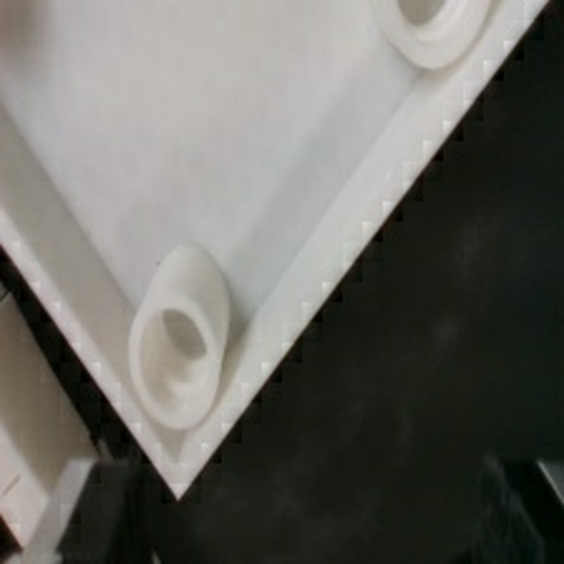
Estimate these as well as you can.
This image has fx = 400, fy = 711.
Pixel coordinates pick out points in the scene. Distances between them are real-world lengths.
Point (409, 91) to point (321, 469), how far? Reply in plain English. Close to 10.4 centimeters.
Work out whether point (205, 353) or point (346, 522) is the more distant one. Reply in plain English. Point (346, 522) is further away.
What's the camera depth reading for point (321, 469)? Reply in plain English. I'd say 19.1 centimeters.
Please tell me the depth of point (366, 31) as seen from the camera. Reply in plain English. Somewhere near 14.5 centimeters.
